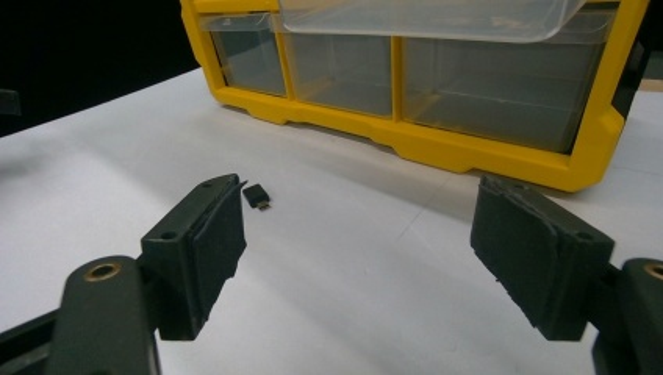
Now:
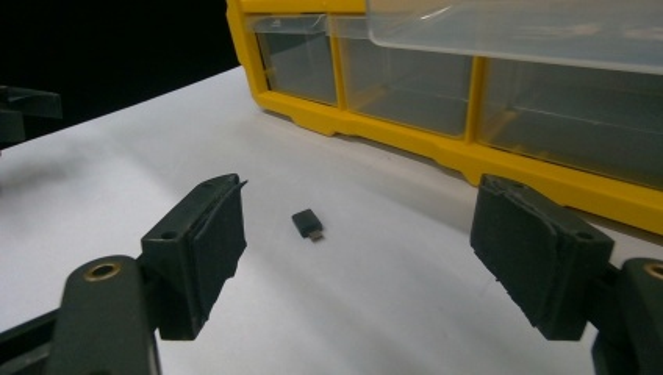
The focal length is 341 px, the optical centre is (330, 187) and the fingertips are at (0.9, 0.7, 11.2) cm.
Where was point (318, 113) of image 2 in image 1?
[270, 104]
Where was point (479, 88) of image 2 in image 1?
[399, 71]
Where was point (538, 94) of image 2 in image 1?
[459, 80]
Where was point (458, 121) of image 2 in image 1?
[388, 102]
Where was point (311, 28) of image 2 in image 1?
[257, 26]
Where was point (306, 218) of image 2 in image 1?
[254, 191]
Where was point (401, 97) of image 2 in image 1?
[345, 87]
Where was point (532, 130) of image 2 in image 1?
[452, 109]
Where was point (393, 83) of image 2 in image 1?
[338, 75]
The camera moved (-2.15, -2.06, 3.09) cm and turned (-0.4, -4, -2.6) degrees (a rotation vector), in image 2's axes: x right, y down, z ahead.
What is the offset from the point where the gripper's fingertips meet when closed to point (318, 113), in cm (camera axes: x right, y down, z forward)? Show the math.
Same point in image 1: (270, 104)
Lens distortion: small
With the camera's turn undone = (270, 104) rotated by (0.4, 4, 2.6) degrees = (298, 100)
Parallax in x = 298 - 318 = -20 px
Pixels from centre = 298 - 330 = -32 px
Depth = (focal length × move right - pixels from centre × move ahead) / parallax = (341 × (-2.15) - (-32) × 3.09) / (-20) = (-733.15 - (-98.88)) / (-20) = -634.27 / (-20) = 31.7 cm
Right of the camera = (x - centre x) × depth / focal length = (318 - 330) × 31.7 / 341 = -1.1 cm
Down from the camera = (y - centre y) × depth / focal length = (113 - 187) × 31.7 / 341 = -6.9 cm
Offset = (right, down, depth) - fingertips = (-1.1, -6.9, 31.7) - (0.9, 0.7, 11.2) = (-2.0, -7.6, 20.5) cm
Between the fingers? no
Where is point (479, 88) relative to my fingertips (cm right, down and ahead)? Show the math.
Same point in image 1: (399, 71)
Lens distortion: small
With the camera's turn undone = (399, 71) rotated by (0.4, 4, 2.6) degrees = (430, 70)
Parallax in x = 430 - 479 = -49 px
Pixels from centre = 430 - 330 = 100 px
Depth = (focal length × move right - pixels from centre × move ahead) / parallax = (341 × (-2.15) - 100 × 3.09) / (-49) = (-733.15 - 309) / (-49) = -1042.15 / (-49) = 21.3 cm
Right of the camera = (x - centre x) × depth / focal length = (479 - 330) × 21.3 / 341 = 9.3 cm
Down from the camera = (y - centre y) × depth / focal length = (88 - 187) × 21.3 / 341 = -6.2 cm
Offset = (right, down, depth) - fingertips = (9.3, -6.2, 21.3) - (0.9, 0.7, 11.2) = (8.4, -6.9, 10.1) cm
Between the fingers? no
